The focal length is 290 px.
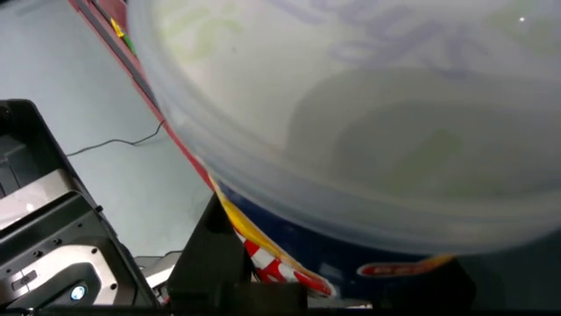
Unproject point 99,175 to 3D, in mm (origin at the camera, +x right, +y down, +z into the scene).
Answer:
(-825, 79, 1319)

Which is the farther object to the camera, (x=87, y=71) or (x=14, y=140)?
(x=87, y=71)

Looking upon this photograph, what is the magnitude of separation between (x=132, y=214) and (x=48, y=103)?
851 millimetres

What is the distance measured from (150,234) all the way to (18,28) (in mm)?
1686

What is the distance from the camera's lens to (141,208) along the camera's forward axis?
1.217 m

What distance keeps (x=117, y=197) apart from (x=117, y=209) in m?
0.055

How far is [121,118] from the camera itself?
140.6cm

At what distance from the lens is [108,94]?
1.477 meters

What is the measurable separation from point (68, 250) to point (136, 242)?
86.0 cm

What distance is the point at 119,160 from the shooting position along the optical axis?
133.2 cm

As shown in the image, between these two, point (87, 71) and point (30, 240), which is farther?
point (87, 71)

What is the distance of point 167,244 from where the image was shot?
1.141 meters

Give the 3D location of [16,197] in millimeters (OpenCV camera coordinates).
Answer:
(-366, 56, 401)

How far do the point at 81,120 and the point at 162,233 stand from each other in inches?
30.02

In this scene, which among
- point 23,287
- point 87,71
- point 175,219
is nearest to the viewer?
point 23,287

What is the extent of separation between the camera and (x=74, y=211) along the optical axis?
41.3 centimetres

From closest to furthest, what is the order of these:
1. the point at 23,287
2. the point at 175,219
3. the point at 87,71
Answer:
the point at 23,287, the point at 175,219, the point at 87,71

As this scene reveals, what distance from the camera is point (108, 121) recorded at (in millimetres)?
1408

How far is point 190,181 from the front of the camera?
123.1cm

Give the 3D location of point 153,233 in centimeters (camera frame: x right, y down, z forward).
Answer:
(-50.7, 30.8, 116.6)

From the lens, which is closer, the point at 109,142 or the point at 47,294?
the point at 47,294

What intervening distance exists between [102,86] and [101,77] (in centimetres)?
6.6

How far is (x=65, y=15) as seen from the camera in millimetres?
1781
